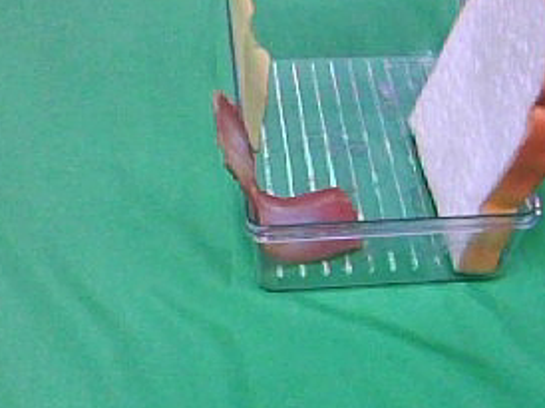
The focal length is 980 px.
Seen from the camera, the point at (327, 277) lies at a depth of 46 cm.
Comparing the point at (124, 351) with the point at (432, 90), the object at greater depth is the point at (432, 90).
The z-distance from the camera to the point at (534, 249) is 48 cm.
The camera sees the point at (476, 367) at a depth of 43 cm.
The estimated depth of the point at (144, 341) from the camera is 44 cm.
